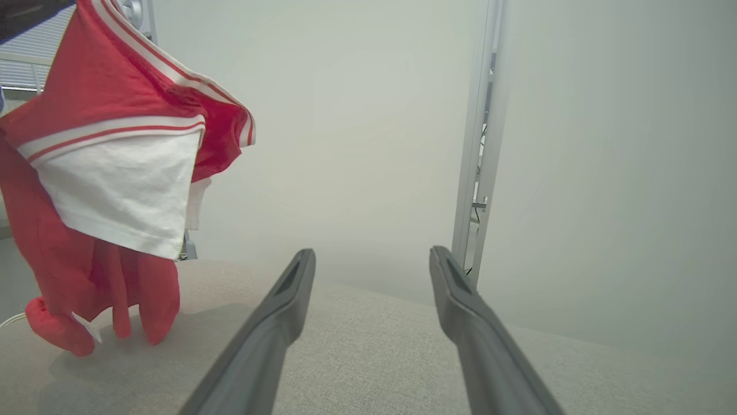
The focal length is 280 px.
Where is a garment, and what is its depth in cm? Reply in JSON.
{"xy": [144, 128], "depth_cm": 22.7}
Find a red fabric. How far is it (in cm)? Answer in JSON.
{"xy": [95, 275], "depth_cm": 28.1}
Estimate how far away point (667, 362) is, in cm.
34.0
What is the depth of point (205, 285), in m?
0.500
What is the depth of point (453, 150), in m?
0.629
